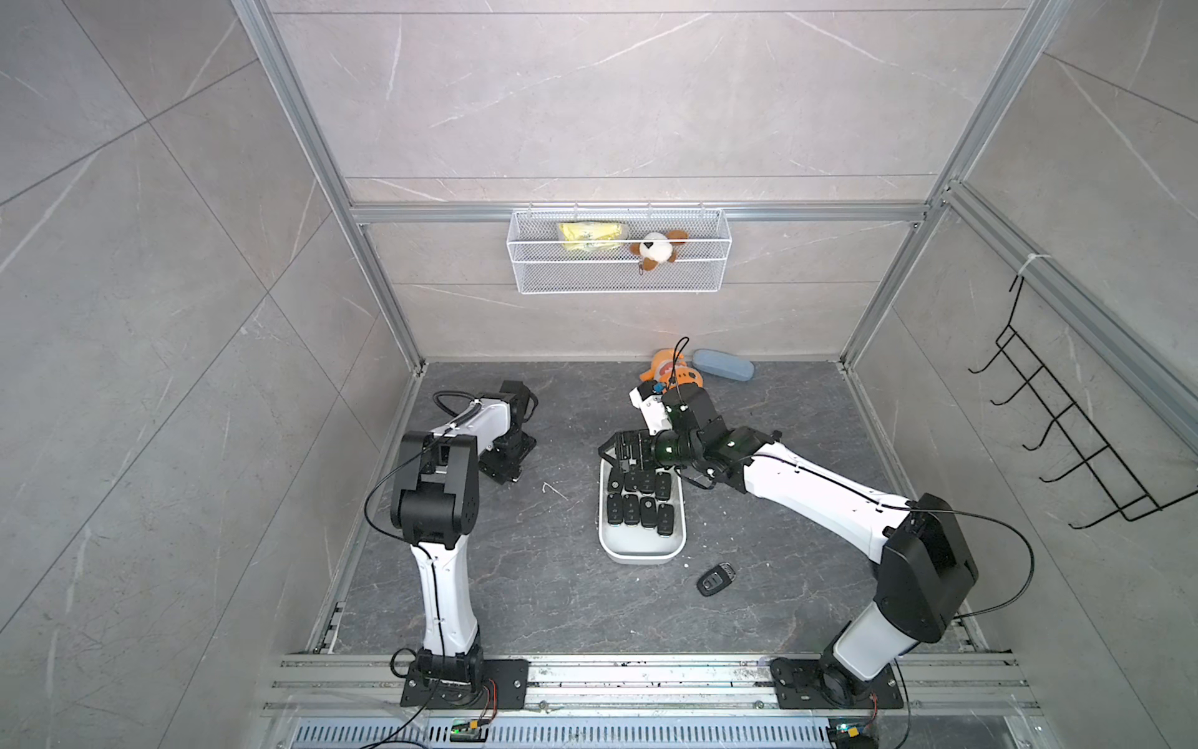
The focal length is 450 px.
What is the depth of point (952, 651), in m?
0.785
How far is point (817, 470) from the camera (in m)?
0.543
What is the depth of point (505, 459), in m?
0.911
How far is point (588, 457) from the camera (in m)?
1.041
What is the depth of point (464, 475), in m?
0.564
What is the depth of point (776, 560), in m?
0.886
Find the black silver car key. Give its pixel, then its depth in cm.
(712, 581), 84.6 cm
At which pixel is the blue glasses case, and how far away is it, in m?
(723, 364), 1.179 m
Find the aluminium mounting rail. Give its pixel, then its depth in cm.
(935, 683), 76.2 cm
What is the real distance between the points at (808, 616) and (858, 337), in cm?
72.9
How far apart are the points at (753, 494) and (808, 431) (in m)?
0.566
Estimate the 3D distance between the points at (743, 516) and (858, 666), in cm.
35.6
